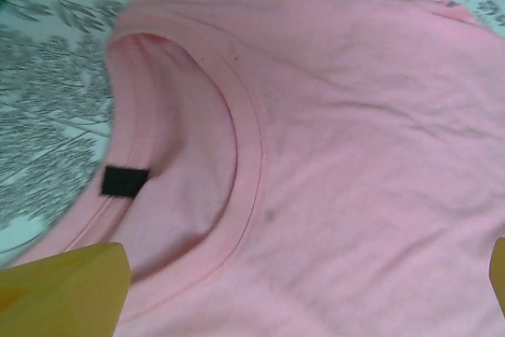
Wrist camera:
If this image were split down the middle into two tiles, which tile would lack the small black label at (124, 180), right or left? right
Were the small black label at (124, 180) exchanged with an item placed at the very middle of the picture, in which direction, right or left, would the item be carried? left
